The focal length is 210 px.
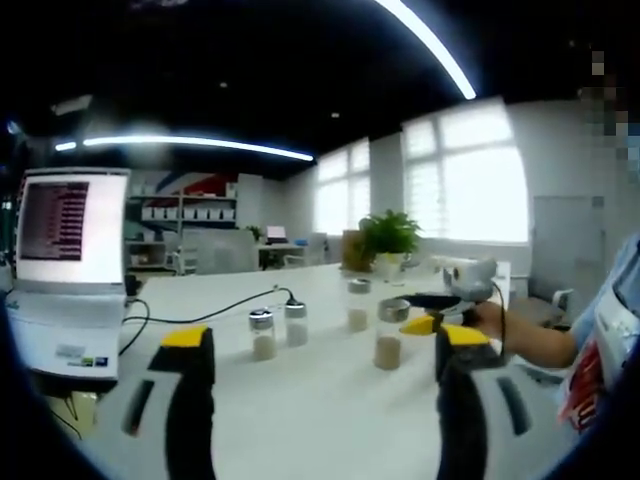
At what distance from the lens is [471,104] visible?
177.0cm

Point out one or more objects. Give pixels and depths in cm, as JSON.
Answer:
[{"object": "potted plant", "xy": [390, 240], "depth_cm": 109.2}]

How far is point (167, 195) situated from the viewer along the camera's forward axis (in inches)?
151.56

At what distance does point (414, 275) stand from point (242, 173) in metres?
5.148

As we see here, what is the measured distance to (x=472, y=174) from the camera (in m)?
1.965

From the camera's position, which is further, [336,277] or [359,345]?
[336,277]

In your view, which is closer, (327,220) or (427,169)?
(427,169)

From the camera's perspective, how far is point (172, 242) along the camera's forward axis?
2.750 m

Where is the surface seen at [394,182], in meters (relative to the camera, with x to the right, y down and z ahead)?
(1.029, -0.815, 2.925)

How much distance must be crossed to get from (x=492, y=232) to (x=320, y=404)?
2483 millimetres

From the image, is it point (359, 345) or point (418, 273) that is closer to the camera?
point (359, 345)

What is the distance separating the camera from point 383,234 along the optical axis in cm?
110.0

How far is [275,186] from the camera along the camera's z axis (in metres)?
5.576

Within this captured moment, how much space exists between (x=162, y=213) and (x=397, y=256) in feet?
16.635

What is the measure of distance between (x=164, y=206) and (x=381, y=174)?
4826 millimetres

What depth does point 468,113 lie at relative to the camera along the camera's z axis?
1.845 metres

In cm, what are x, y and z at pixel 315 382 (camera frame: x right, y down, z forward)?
(-1.6, 23.6, 27.9)

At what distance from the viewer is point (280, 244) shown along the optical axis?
134.46 inches
